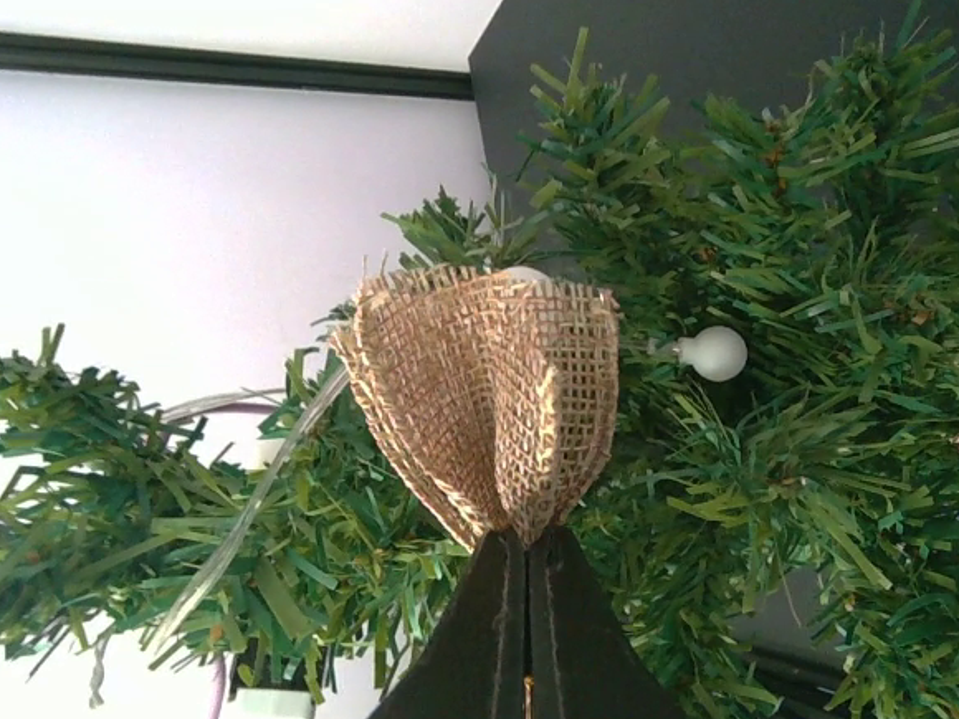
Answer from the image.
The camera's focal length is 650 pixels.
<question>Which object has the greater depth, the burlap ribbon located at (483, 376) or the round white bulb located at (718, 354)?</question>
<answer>The more distant is the round white bulb.</answer>
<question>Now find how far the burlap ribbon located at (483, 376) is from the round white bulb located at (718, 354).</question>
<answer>About 109 millimeters.</answer>
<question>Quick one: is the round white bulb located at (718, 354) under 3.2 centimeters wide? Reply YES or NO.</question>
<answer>YES.</answer>
